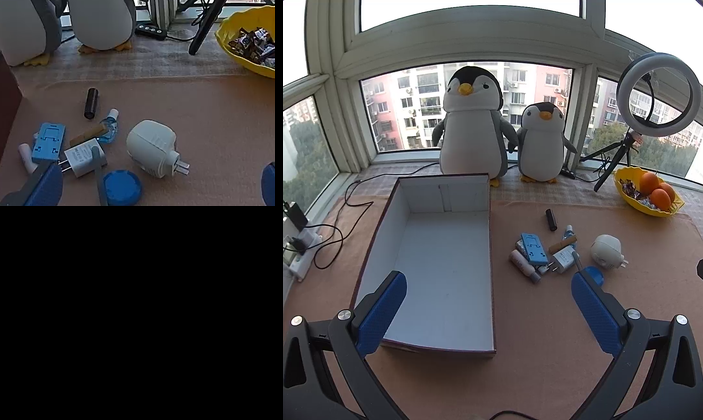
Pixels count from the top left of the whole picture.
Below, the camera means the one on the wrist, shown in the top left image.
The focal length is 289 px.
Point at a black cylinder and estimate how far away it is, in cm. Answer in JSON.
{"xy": [92, 102], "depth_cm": 43.4}
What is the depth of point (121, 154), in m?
0.375
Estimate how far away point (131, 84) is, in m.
0.479
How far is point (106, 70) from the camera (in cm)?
51.2
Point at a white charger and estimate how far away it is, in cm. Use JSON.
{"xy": [84, 157], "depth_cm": 34.9}
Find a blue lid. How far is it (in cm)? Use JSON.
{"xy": [122, 189], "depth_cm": 32.1}
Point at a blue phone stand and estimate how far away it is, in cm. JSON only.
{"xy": [49, 140], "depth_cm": 38.0}
